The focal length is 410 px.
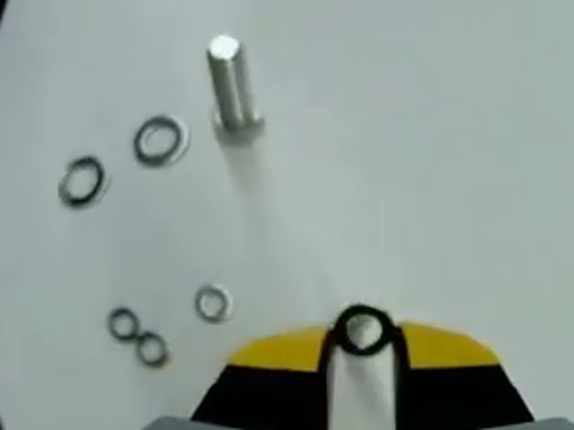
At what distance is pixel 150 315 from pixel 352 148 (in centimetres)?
15.0

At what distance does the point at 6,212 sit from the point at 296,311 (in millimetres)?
201

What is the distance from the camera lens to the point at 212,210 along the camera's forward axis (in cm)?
22.7

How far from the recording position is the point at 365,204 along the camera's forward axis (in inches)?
8.85

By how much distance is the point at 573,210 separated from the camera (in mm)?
216

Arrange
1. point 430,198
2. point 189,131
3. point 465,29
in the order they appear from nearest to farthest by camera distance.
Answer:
point 430,198 < point 189,131 < point 465,29

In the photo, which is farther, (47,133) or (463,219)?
(47,133)

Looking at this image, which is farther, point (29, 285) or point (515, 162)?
point (515, 162)

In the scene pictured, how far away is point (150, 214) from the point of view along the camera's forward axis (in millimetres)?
227

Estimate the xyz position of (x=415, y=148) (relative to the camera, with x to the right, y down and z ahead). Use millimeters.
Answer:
(78, -40, 238)

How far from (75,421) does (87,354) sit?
0.041 metres

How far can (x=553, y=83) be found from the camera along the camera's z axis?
257 mm

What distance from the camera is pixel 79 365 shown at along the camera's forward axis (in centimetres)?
19.3

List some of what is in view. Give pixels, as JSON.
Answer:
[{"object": "small washer", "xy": [361, 334]}]

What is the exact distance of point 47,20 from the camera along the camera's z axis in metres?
0.304

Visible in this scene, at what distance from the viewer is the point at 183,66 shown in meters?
0.270

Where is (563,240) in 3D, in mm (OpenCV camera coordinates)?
(167, 22, 208)

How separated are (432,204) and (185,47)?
20.7 cm
